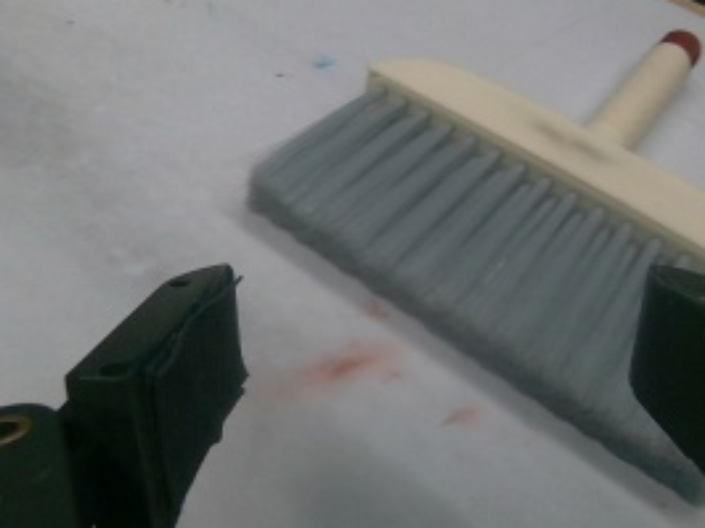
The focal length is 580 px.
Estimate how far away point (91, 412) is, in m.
0.07
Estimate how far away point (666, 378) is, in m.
0.09
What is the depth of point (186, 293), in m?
0.09
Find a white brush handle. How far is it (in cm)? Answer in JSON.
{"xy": [624, 118], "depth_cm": 23.0}
